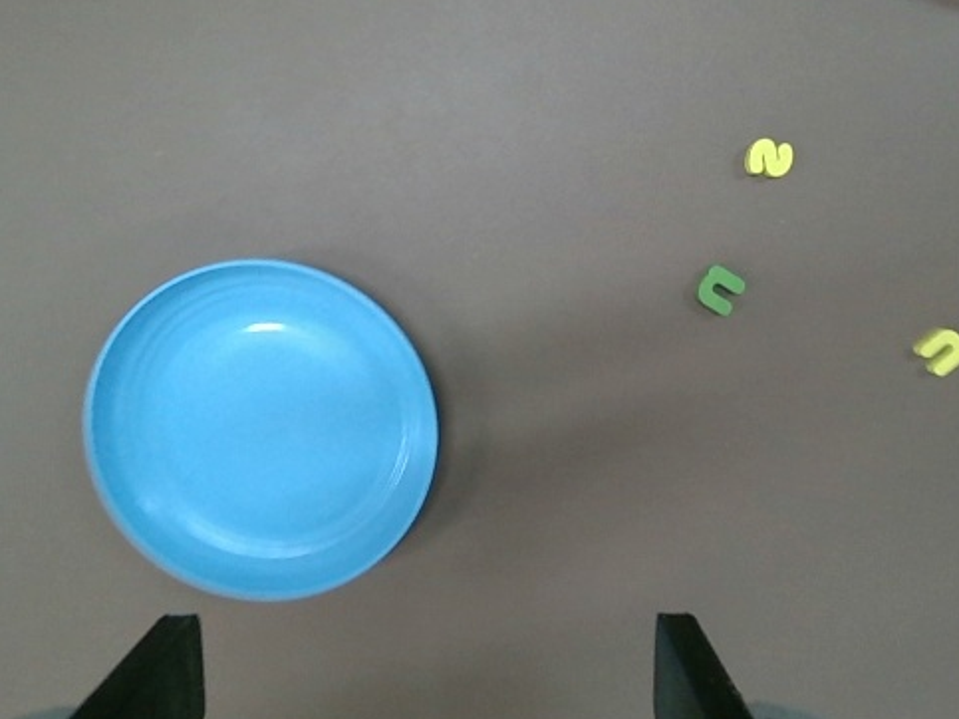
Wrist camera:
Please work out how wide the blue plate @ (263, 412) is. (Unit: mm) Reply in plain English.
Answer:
Looks like 196 millimetres.
